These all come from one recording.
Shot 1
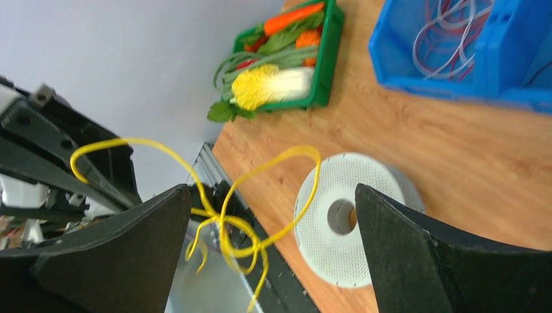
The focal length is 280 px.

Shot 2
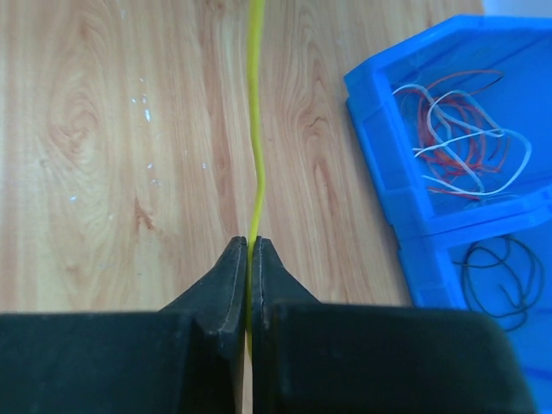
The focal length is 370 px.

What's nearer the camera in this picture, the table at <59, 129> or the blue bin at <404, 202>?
the table

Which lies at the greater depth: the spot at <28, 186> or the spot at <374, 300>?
the spot at <374, 300>

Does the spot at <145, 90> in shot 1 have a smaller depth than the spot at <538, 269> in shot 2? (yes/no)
no

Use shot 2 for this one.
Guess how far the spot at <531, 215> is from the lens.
0.274 m

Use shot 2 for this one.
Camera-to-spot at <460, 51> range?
0.334 m

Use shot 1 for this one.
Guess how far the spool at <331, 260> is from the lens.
0.421 m

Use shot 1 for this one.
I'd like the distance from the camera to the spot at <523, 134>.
0.339 m

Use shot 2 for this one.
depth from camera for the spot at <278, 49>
0.335 m

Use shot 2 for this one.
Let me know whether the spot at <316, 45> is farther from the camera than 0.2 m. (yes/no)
yes

